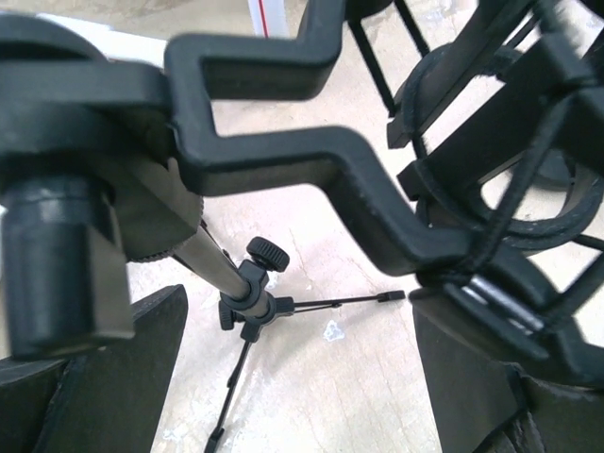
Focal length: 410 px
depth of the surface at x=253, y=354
33.5 cm

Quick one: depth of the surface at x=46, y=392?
7.2 cm

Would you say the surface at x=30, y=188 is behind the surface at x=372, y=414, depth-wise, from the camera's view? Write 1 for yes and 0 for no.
0

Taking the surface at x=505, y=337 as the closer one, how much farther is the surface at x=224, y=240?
30.0 cm

